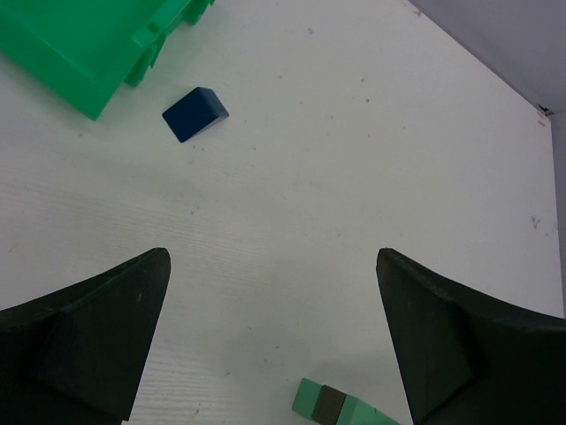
> Assess if the spot at (281, 326) is at a larger distance from the camera than the pale green block at (340, 409).
yes
> Would you say the dark blue roof-shaped block at (195, 113) is behind the spot at (389, 204), depth-wise, from the camera's view?
no
> Depth comparison between the spot at (45, 346) and the spot at (442, 92): which is farther?
spot at (442, 92)
> Based on this photo, what's the distance between the spot at (281, 326) and the dark blue roof-shaped block at (195, 113) (cm)? Digits only.
20.3
> Compared with the spot at (242, 262), is the spot at (539, 98) closer to the camera?
no
> Guess how far the spot at (248, 281) is from the lens. In cm, please. Digits only.
30.9
